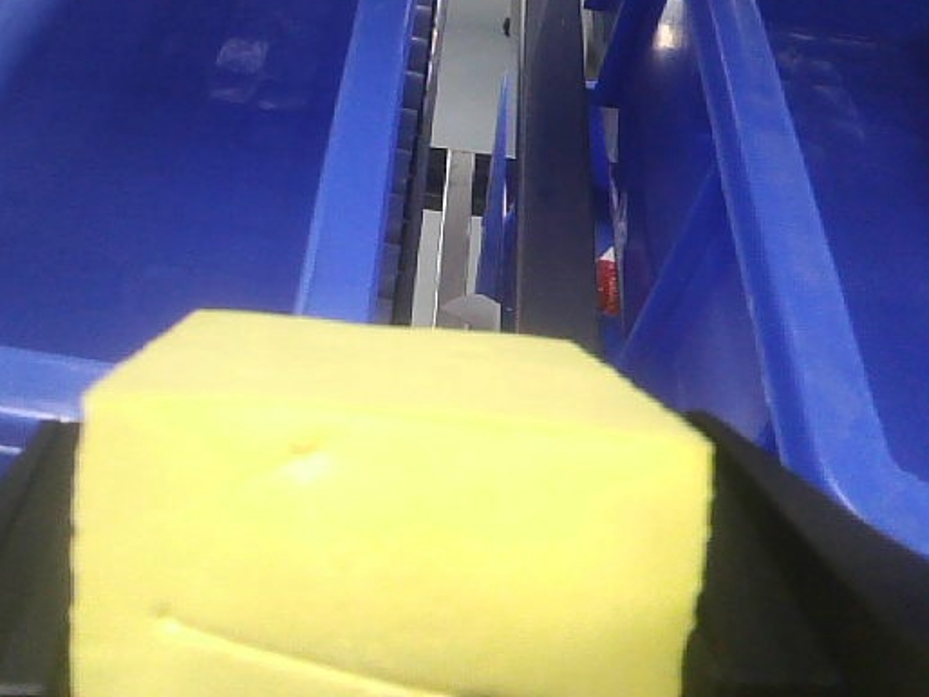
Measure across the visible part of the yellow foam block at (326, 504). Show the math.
True size: about 5.4 cm
Opposite edges: (75, 504), (707, 504)
Size in pixels = 707 - 75 = 632 px
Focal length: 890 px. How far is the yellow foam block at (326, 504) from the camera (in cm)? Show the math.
Distance = focal length * true size / size in pixels = 890 * 5.4 / 632 = 7.6 cm
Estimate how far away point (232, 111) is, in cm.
51.9
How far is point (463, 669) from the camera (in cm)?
7.8
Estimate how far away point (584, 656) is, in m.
0.078
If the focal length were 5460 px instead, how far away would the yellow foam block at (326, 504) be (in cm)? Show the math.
Distance = focal length * true size / size in pixels = 5460 * 5.4 / 632 = 46.7 cm
